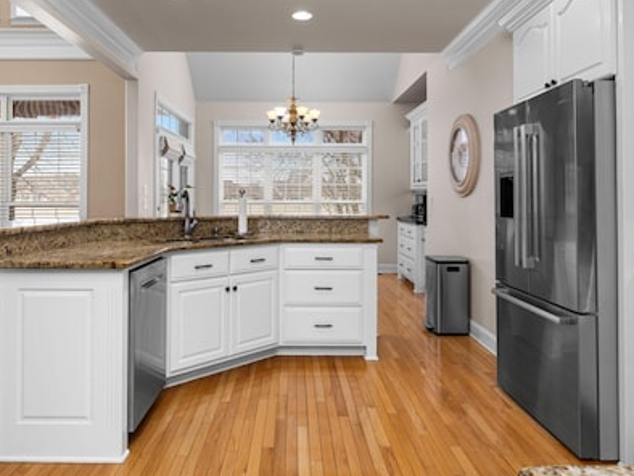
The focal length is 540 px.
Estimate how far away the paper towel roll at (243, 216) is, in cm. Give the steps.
Endpoints: (242, 189), (242, 237)
Real size ≈ 37.1 cm
Apparent size = 237 - 189 = 48 px
Depth = focal length * real size / apparent size = 540 * 37.1 / 48 = 417.4 cm
